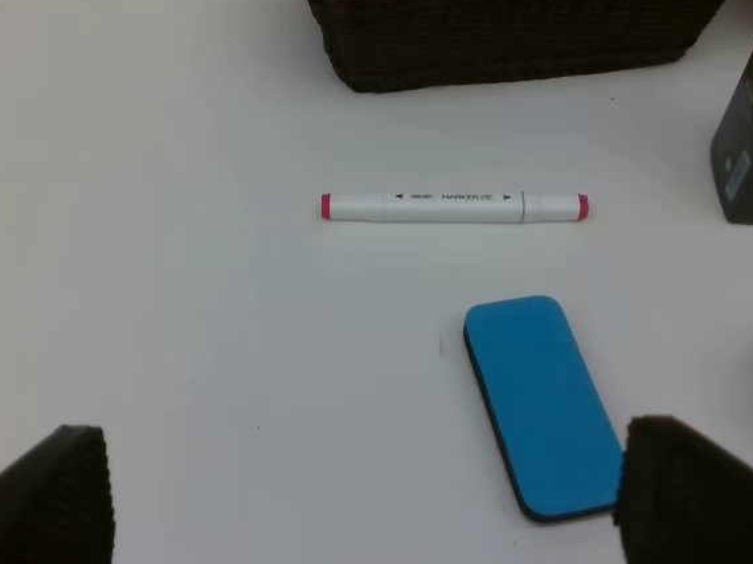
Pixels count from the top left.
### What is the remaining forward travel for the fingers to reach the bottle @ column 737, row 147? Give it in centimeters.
31.3 cm

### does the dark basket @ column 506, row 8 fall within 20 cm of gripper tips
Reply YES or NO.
NO

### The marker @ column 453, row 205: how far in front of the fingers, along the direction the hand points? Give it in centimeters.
32.1 cm

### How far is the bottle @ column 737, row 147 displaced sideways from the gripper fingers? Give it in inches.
right 8.2 in

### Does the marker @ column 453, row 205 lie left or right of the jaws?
right

